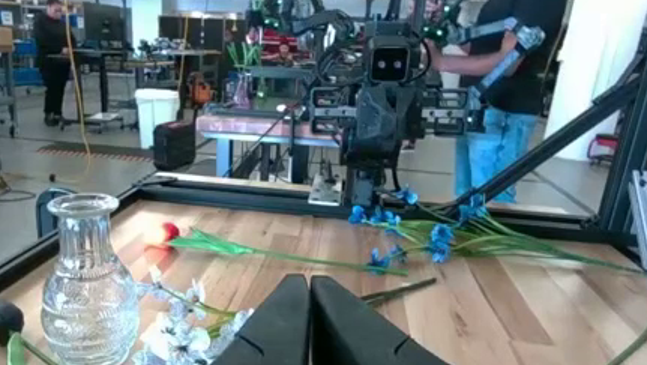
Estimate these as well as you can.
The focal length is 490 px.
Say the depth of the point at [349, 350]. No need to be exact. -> about 7 cm
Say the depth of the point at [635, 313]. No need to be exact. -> about 54 cm
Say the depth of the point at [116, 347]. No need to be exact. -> about 36 cm
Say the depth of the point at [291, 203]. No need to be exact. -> about 77 cm
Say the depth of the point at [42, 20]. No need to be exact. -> about 466 cm
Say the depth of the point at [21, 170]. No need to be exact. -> about 397 cm
